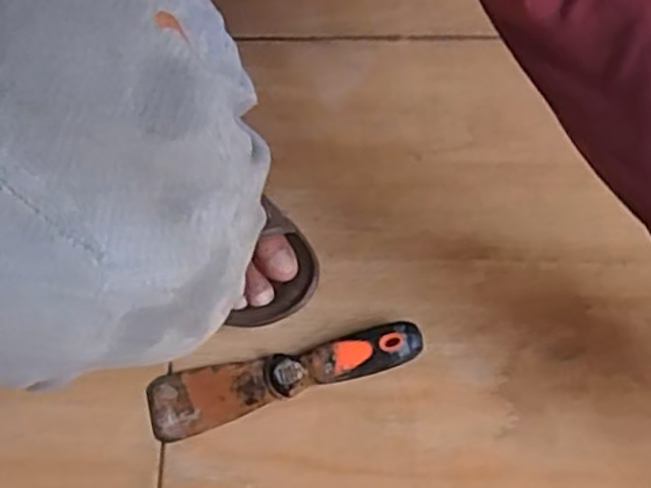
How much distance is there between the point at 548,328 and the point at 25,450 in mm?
399

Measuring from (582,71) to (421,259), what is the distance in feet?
0.786

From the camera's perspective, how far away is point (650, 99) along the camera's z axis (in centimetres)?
37.6

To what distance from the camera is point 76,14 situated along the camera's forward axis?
0.167 meters

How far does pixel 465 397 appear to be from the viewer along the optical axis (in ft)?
1.840

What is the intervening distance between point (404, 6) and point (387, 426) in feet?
1.153

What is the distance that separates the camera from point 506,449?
0.549 metres

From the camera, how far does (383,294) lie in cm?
58.5

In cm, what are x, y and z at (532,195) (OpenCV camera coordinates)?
(16.1, -3.7, 59.4)

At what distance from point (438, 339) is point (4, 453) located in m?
0.333

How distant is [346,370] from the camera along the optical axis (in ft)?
1.813

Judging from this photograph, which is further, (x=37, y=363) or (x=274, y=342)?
(x=274, y=342)

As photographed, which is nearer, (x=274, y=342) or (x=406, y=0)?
(x=274, y=342)

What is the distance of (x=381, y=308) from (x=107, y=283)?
413 millimetres

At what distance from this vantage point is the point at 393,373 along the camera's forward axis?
0.569m

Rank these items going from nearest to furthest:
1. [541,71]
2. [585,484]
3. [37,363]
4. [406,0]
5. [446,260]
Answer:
[37,363]
[541,71]
[585,484]
[446,260]
[406,0]

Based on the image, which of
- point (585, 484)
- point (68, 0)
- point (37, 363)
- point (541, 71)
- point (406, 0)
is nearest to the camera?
point (68, 0)

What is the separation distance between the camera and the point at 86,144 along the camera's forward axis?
17.0 centimetres

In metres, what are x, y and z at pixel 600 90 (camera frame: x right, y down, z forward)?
(0.138, -0.077, 0.384)

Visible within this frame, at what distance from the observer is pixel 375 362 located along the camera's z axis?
552mm

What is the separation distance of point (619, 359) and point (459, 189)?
175 mm

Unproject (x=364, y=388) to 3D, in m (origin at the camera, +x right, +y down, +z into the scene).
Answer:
(0.029, 0.107, 0.569)
